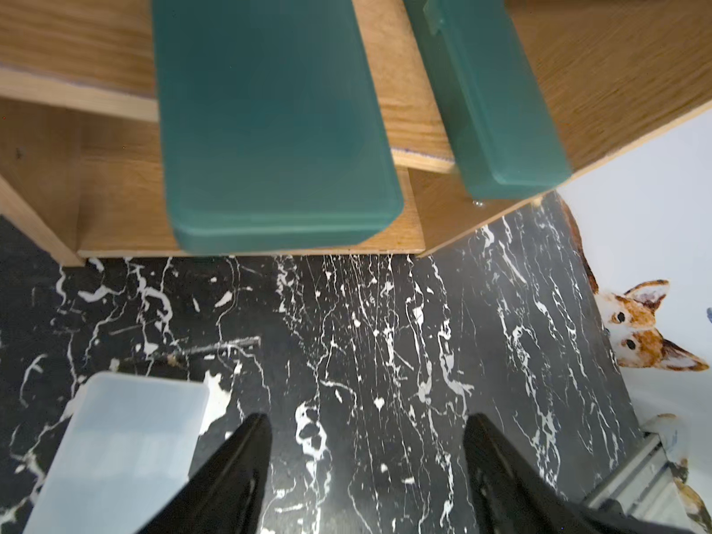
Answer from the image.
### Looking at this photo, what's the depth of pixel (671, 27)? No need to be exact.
159 mm

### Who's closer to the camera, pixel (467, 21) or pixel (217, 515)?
pixel (217, 515)

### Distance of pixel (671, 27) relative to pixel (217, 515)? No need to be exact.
291 mm

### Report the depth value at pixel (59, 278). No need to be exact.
212 mm

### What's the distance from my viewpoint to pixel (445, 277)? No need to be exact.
374 mm

